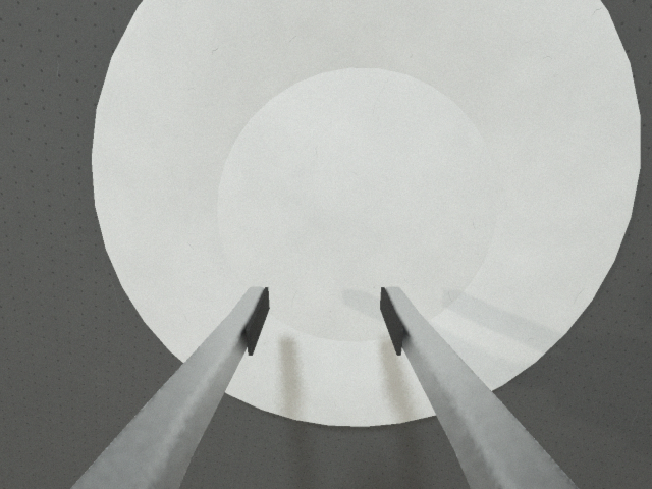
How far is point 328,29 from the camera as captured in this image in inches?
4.91

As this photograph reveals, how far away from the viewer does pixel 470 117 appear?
0.456ft

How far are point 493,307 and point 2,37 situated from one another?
0.948ft

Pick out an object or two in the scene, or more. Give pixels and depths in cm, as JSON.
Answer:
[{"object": "plate", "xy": [366, 183], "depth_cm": 15.0}]

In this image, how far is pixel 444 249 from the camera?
16.1cm

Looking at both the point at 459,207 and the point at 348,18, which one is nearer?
the point at 348,18

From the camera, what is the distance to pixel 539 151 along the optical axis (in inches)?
5.43

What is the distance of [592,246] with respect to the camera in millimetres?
146

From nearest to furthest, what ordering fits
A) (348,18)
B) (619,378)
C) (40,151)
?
1. (348,18)
2. (40,151)
3. (619,378)

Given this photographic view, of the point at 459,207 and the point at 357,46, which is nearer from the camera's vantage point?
the point at 357,46

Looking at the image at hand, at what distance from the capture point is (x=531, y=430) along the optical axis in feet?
0.687

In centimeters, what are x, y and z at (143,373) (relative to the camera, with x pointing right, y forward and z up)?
(-12.9, 20.1, -9.1)

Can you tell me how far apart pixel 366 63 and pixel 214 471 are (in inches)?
12.11

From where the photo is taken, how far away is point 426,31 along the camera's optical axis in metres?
0.124

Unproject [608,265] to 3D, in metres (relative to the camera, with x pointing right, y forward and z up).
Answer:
(0.147, 0.147, -0.011)

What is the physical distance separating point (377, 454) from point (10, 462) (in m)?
0.301

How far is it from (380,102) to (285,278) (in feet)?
0.352

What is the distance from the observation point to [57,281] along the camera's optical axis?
0.179 metres
